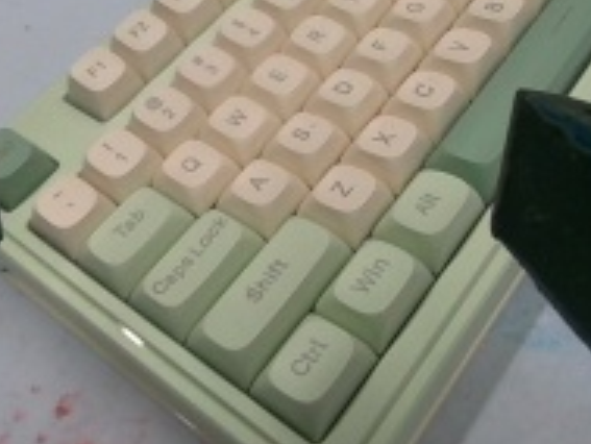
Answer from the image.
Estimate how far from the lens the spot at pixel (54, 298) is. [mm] 171 mm.
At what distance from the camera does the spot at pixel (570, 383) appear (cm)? 16.5 cm, roughly.
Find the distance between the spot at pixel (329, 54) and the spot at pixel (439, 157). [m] Around 0.047 m.
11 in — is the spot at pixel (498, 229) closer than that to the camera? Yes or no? Yes
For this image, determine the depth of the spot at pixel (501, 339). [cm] Roughly 17.3 cm from the viewpoint.
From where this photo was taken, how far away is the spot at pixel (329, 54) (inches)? The depth is 7.7 in.
